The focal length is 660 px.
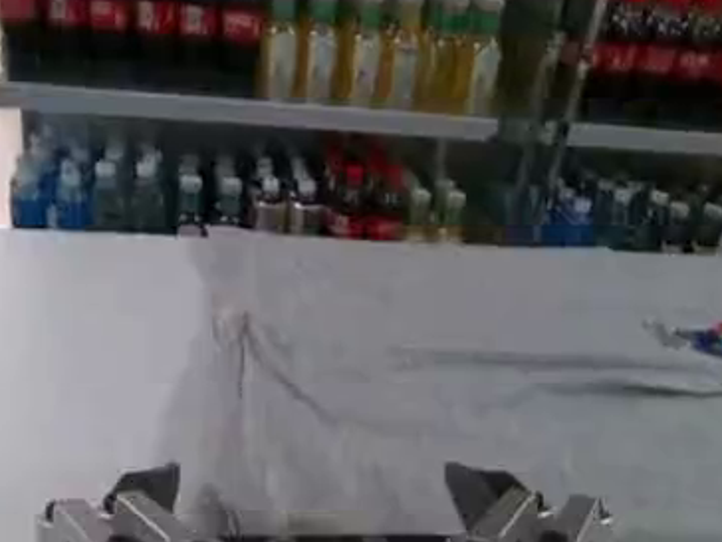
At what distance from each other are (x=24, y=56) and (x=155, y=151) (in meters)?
0.27

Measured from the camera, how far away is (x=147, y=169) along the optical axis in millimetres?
1143

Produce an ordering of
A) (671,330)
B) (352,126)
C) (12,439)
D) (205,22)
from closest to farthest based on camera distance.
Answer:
(12,439) < (671,330) < (205,22) < (352,126)

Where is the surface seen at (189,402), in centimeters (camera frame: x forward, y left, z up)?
(27.4, 7.5, -5.7)

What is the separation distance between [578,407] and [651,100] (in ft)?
3.82

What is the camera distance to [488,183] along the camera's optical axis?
4.219 ft

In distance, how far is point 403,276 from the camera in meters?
0.42

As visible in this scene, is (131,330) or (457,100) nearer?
(131,330)

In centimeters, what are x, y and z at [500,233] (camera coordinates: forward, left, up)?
(125.8, -25.2, 6.7)

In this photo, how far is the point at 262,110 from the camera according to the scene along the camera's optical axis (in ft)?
3.67

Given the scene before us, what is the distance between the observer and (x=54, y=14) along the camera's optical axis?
1010 mm

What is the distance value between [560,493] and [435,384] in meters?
0.08

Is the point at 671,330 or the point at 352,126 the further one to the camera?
the point at 352,126

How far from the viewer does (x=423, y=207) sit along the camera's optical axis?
127.5cm

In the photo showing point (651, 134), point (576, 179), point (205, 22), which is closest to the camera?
point (205, 22)

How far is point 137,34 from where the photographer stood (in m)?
1.06

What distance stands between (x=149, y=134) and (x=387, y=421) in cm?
113.2

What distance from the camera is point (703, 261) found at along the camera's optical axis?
524 millimetres

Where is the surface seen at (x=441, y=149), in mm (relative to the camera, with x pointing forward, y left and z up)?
(1414, -161, 249)

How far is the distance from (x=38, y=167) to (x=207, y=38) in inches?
15.58

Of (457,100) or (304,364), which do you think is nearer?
(304,364)

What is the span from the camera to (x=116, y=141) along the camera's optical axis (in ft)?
4.07

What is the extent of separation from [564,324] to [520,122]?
2.821ft
